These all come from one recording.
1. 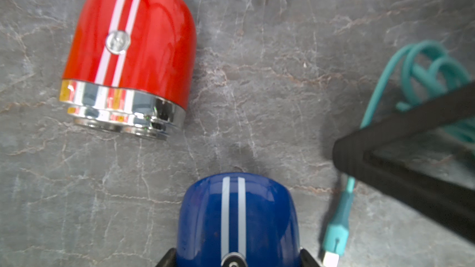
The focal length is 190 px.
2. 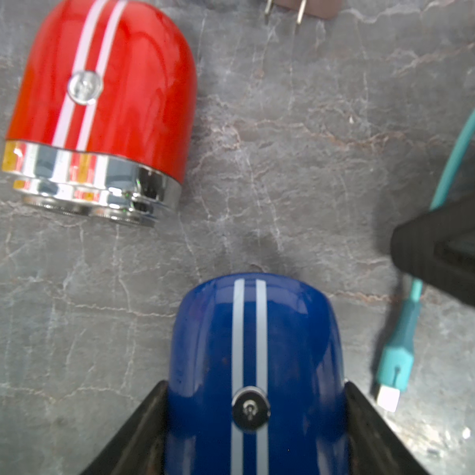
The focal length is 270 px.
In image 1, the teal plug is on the right.
